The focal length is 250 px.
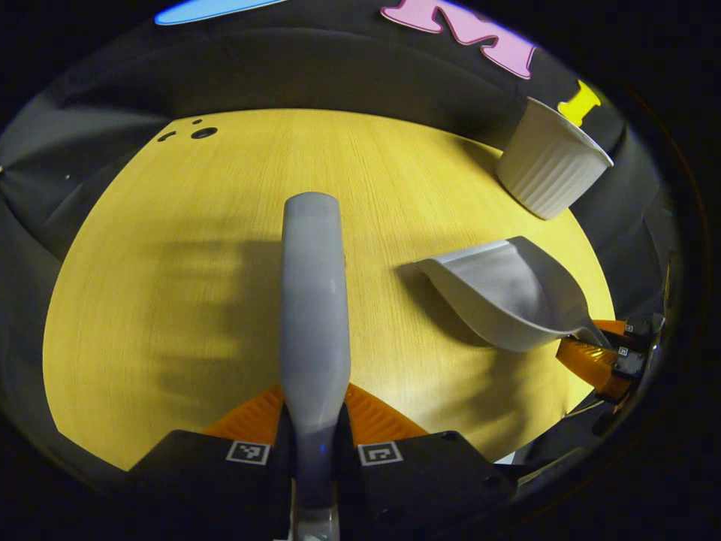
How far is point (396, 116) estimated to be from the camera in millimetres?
459

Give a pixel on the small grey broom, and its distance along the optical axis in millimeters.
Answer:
(314,300), 111 millimeters

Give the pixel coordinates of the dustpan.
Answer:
(505, 289)

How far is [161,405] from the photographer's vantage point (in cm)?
11.8

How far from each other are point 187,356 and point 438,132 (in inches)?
26.07

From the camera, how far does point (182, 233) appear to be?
20.4 cm

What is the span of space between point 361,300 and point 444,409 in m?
0.143

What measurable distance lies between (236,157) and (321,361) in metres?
0.339

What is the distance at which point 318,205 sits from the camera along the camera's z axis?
0.447ft

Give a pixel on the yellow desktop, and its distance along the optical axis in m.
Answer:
[174, 300], 0.168 m

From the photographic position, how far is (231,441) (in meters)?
0.057

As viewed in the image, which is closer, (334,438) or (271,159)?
(334,438)

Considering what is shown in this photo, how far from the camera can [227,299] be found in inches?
7.22

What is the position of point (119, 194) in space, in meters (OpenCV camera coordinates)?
(-0.358, -0.140, 0.207)

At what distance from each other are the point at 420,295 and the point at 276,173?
241 mm

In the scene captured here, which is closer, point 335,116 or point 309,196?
point 309,196

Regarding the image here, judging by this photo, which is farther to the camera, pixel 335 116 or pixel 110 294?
pixel 335 116

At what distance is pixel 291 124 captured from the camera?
14.07 inches

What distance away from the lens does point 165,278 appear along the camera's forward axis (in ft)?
0.575

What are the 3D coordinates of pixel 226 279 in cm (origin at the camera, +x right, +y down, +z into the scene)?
(-12.0, 0.9, 19.2)

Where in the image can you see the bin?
(550, 169)
